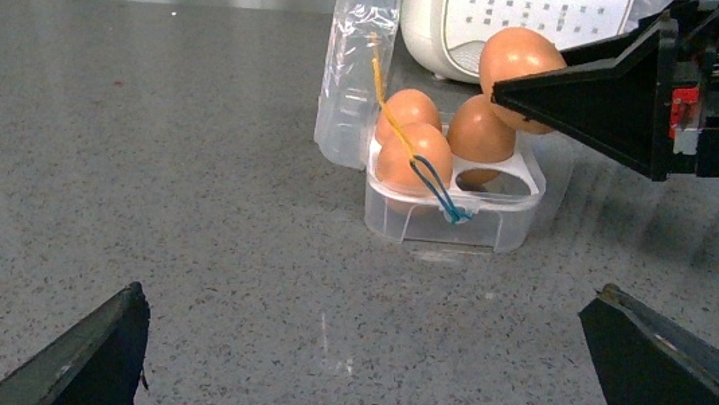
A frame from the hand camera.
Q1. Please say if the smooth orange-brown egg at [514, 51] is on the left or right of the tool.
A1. right

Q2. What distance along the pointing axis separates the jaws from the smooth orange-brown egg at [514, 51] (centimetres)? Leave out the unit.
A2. 19.5

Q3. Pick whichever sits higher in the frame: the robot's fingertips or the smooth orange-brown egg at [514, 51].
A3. the smooth orange-brown egg at [514, 51]

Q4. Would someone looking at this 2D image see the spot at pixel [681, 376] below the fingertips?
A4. yes

